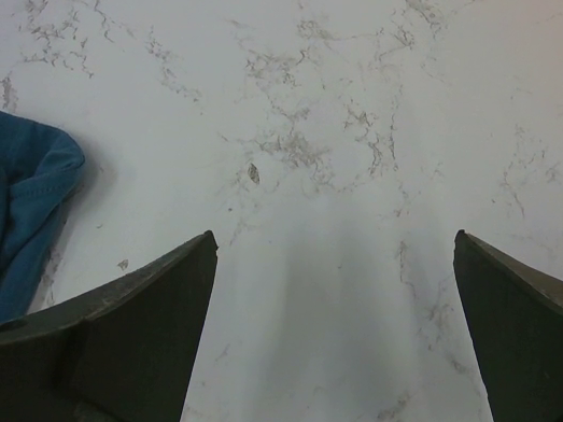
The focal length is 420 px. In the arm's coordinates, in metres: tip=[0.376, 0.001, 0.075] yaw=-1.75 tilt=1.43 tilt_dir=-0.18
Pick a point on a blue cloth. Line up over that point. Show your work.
Blue cloth: at (39, 157)
Where the gripper would land: (336, 299)
Error right in the image ≈ -0.163 m
Error up in the image ≈ 0.075 m
Image right, in the arm's axes = (cos(yaw), sin(yaw)) = (cos(-1.75), sin(-1.75)) = (-0.178, -0.984)
Image up, in the arm's axes = (-sin(yaw), cos(yaw)) = (0.984, -0.178)
Move = error right × image right + error up × image up = -0.163 × (-0.178, -0.984) + 0.075 × (0.984, -0.178) = (0.103, 0.147) m
Target = tip + move = (0.376, 0.001) + (0.103, 0.147) = (0.479, 0.148) m
Distance to move = √(0.103² + 0.147²) = 0.179 m
Lined up already (within 0.02 m)? 0.179 ≥ 0.02, so no
